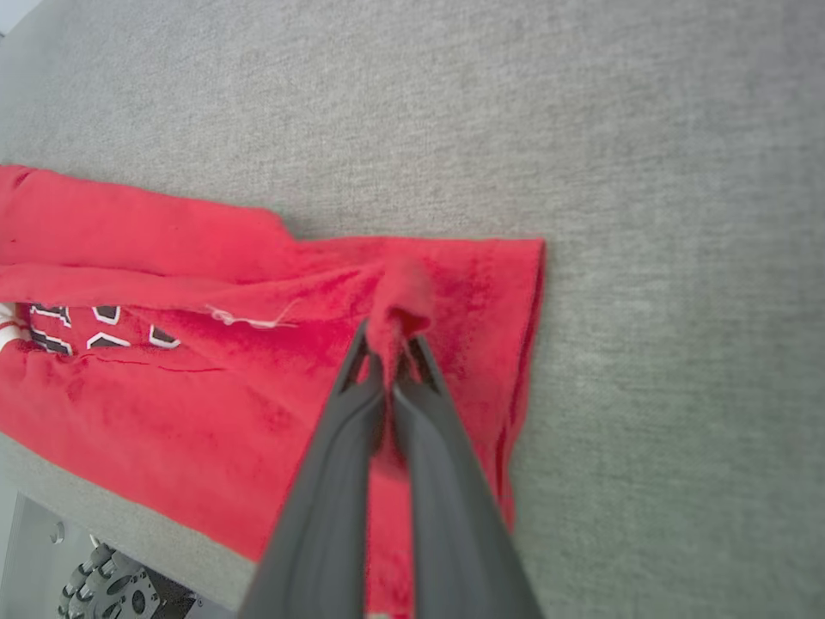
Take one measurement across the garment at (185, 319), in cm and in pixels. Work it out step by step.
Actual span ≈ 13.6 cm
Edges: (157, 512), (203, 200)
Apparent span = √((203 − 157)² + (512 − 200)²) = 315 px
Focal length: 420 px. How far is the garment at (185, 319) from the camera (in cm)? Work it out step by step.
Depth = focal length × actual span ÷ apparent span = 420 × 13.6 ÷ 315 = 18.1 cm
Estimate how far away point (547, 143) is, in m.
0.121
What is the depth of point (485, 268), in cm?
12.4
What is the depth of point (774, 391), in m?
0.093
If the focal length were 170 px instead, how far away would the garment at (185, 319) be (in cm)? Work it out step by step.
Depth = focal length × actual span ÷ apparent span = 170 × 13.6 ÷ 315 = 7.3 cm
